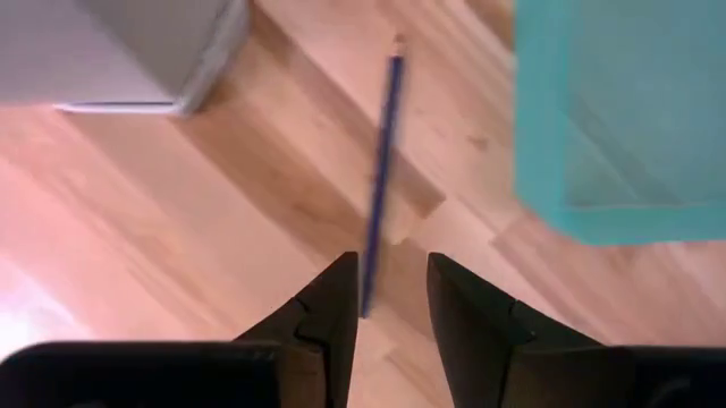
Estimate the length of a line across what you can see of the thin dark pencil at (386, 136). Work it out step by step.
Actual size ≈ 17.4 cm
Edges: (362, 316), (400, 37)
Size in pixels = √((400 - 362)² + (316 - 37)²) = 282 px
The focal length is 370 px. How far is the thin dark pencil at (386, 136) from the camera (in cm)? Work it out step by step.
Depth = focal length · actual size / size in pixels = 370 · 17.4 / 282 = 22.8 cm
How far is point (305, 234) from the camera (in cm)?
23.0
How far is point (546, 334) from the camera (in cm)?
6.2
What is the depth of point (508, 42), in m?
0.22
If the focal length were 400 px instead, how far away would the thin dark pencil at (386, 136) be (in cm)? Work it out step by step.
Depth = focal length · actual size / size in pixels = 400 · 17.4 / 282 = 24.7 cm
